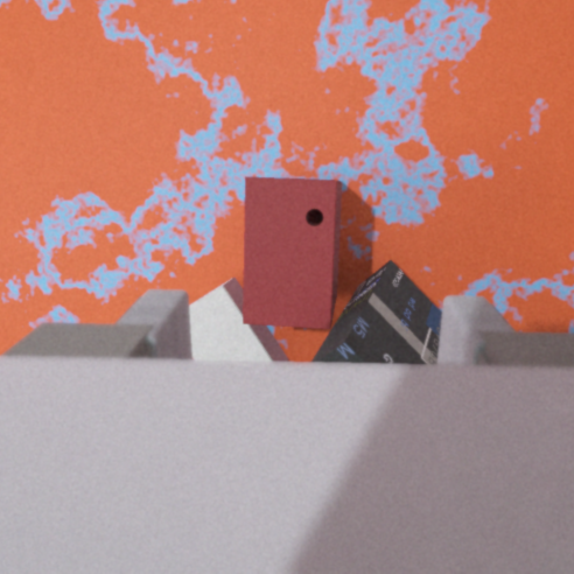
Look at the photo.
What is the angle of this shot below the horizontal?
about 76 deg
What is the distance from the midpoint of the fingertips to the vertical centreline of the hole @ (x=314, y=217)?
about 2.4 centimeters
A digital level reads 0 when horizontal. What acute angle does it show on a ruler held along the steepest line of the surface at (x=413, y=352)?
about 68 deg
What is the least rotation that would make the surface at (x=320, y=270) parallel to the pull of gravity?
about 90 deg
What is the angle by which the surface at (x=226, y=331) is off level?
about 0 deg
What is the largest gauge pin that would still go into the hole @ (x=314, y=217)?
about 0.8 centimeters
